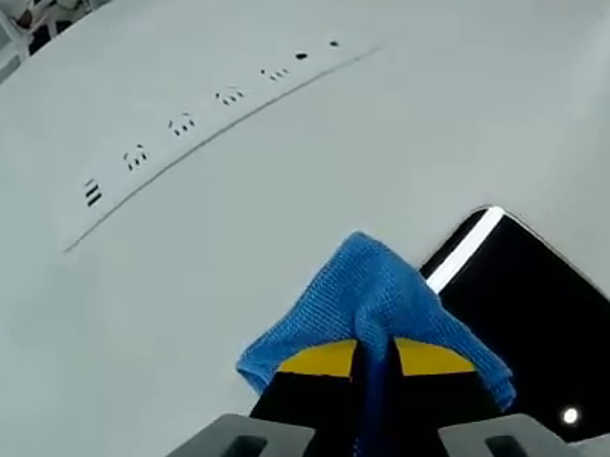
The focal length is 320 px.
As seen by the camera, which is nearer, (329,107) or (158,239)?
(158,239)

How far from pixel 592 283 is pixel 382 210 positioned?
132mm

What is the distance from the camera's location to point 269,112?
219mm

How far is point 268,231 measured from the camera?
0.571ft

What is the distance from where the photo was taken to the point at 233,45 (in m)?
0.276

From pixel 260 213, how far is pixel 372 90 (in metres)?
0.125

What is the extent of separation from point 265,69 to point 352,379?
24.2 cm

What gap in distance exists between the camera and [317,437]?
64mm

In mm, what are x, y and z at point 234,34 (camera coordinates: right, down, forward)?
(-82, -196, 287)

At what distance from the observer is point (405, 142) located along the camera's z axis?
0.632 feet

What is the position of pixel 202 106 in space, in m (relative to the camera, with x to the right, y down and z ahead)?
(-0.084, -0.092, 0.233)

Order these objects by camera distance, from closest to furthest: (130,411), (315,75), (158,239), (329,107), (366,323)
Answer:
(366,323) → (130,411) → (158,239) → (329,107) → (315,75)

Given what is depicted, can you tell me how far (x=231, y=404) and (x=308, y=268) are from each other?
7.8 cm

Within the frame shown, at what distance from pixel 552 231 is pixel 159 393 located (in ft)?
0.775

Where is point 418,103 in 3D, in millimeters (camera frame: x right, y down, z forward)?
(80, -90, 210)

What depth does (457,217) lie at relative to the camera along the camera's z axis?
163 millimetres

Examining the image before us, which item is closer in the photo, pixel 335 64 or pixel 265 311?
pixel 265 311

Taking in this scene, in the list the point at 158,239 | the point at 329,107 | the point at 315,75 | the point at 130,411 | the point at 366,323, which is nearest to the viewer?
the point at 366,323

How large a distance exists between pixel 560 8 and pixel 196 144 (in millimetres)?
584

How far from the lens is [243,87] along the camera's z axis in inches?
9.33

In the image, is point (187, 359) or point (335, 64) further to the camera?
point (335, 64)

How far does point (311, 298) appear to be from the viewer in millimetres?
121

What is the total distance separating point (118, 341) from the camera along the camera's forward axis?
15.3cm
